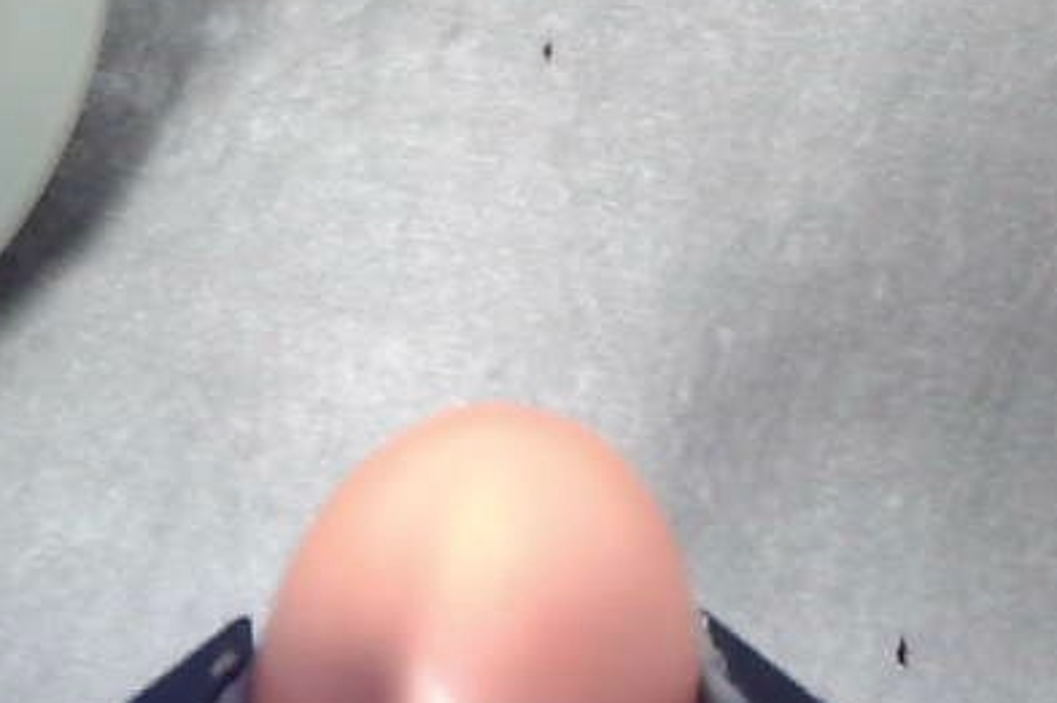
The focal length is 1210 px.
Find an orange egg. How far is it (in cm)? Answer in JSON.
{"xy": [478, 672], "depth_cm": 10.1}
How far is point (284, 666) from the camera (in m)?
0.112
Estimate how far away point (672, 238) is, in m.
0.293
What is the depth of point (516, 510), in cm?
11.1
